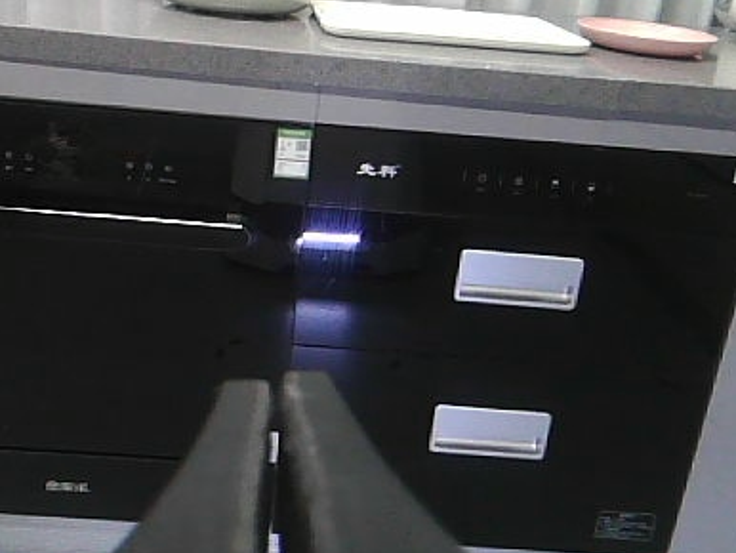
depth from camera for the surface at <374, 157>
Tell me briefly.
Close to 3.9ft.
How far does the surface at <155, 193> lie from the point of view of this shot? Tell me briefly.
Somewhere near 3.8ft.
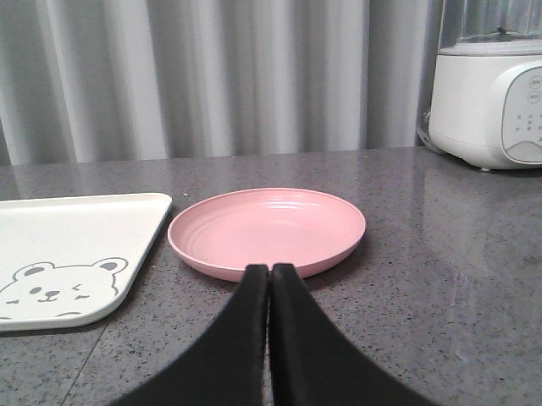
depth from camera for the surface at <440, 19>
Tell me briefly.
Close to 2.4ft.
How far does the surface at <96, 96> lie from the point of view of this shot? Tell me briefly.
Somewhere near 2.5ft.
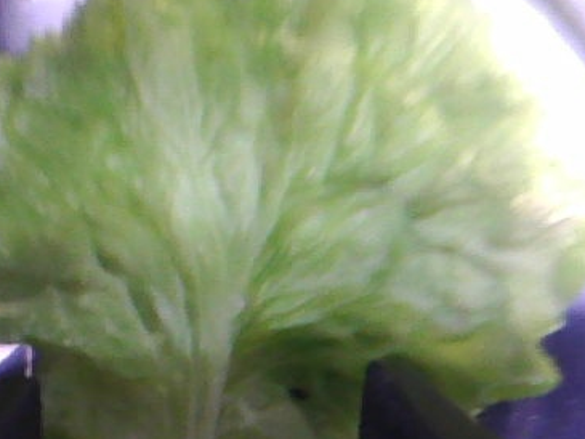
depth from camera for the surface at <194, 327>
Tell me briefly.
Close to 0.4ft.
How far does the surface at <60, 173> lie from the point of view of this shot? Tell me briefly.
Somewhere near 0.4ft.
